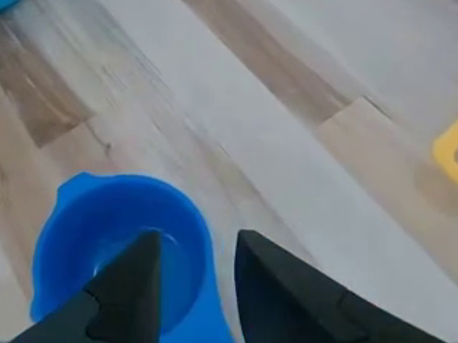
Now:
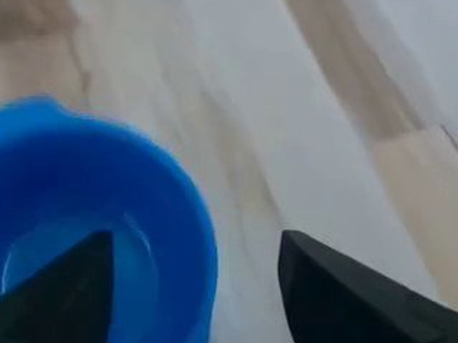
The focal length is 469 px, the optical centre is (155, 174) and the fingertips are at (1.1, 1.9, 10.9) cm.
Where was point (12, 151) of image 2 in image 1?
[73, 211]
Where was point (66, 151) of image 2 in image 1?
[107, 201]
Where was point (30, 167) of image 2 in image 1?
[89, 217]
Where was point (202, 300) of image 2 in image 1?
[205, 271]
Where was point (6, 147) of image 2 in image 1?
[69, 210]
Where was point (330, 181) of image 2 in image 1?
[292, 164]
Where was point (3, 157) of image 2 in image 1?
[70, 216]
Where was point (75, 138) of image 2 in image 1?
[109, 191]
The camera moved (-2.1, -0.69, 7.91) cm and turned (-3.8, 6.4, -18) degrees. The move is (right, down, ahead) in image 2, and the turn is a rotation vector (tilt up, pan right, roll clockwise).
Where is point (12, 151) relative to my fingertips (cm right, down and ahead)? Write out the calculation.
In image 1: (73, 211)
Lens distortion: small
Without the rotation = (73, 211) rotated by (3.8, -6.4, 18) degrees = (16, 145)
Shift in y = 145 - 151 = -6 px, too small to triangulate
Depth ~ 12.7 cm
Right of the camera = (x - centre x) * depth / focal length = (12 - 155) * 12.7 / 469 = -3.9 cm
Down from the camera = (y - centre y) * depth / focal length = (151 - 174) * 12.7 / 469 = -0.6 cm
From the fingertips = (right, down, depth) - fingertips = (-3.9, -0.6, 12.7) - (1.1, 1.9, 10.9) = (-5.0, -2.5, 1.8) cm
Between the fingers? no
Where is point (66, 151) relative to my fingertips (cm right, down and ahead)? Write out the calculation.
In image 1: (107, 201)
Lens distortion: small, but there's too little parallax to triangulate reliably
Depth ~ 13.3 cm
Right of the camera = (x - centre x) * depth / focal length = (66 - 155) * 13.3 / 469 = -2.5 cm
Down from the camera = (y - centre y) * depth / focal length = (151 - 174) * 13.3 / 469 = -0.7 cm
From the fingertips = (right, down, depth) - fingertips = (-2.5, -0.7, 13.3) - (1.1, 1.9, 10.9) = (-3.6, -2.6, 2.4) cm
Between the fingers? no
